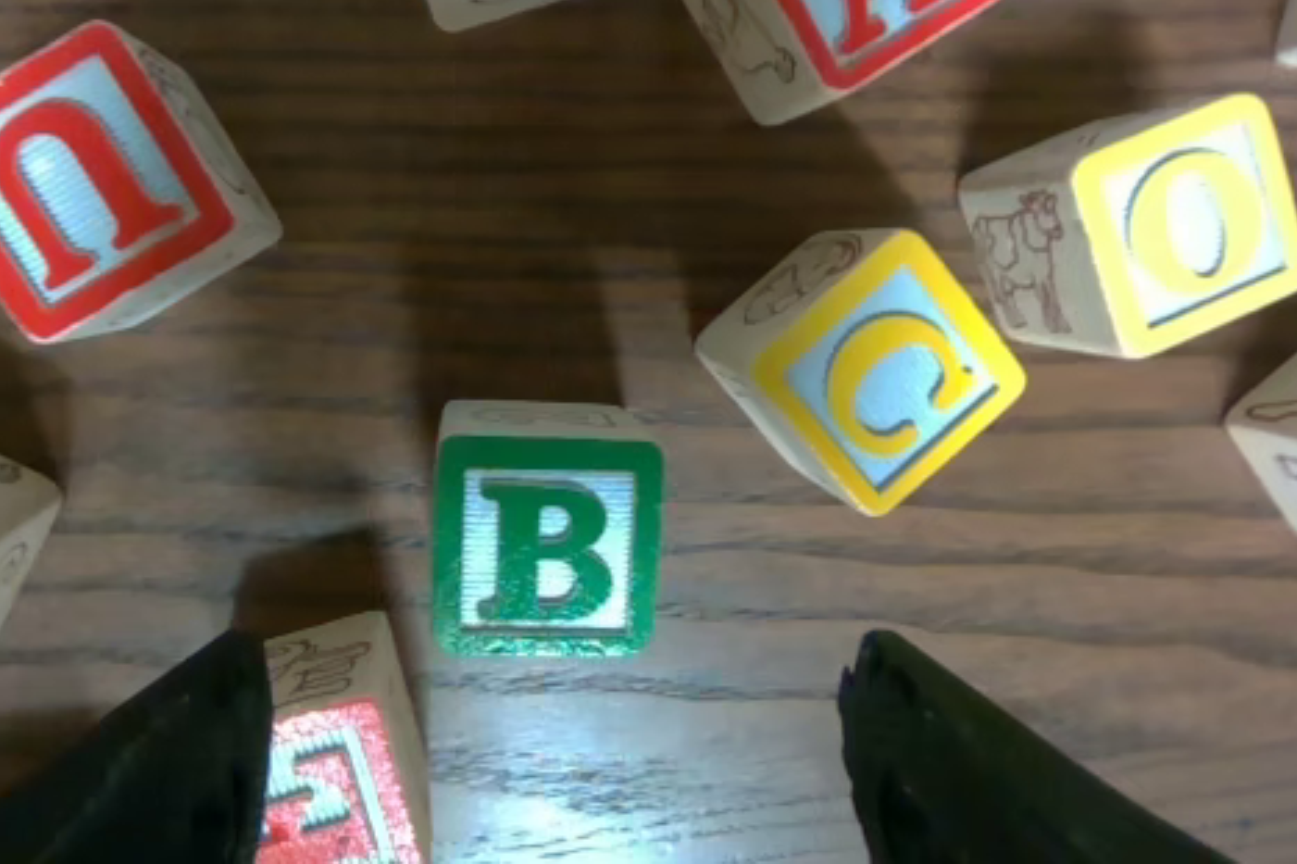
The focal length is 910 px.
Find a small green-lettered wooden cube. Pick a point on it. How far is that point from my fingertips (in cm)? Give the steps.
Where the fingertips would meet: at (541, 684), depth ≈ 9.5 cm
Small green-lettered wooden cube: at (548, 487), depth ≈ 11.9 cm
Ahead = object depth - fingertip depth = 11.9 - 9.5 = 2.4 cm
Right of the fingertips ≈ 0.1 cm
Down from the fingertips ≈ -1.8 cm
Total distance = sqrt(ahead^2 + right^2 + down^2) = sqrt(2.4^2 + 0.1^2 + (-1.8)^2) = 3.0 cm
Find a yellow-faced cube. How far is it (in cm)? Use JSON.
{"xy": [1134, 220], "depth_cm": 12.3}
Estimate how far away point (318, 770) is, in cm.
12.0
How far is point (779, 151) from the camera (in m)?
0.147
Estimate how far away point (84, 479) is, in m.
0.143
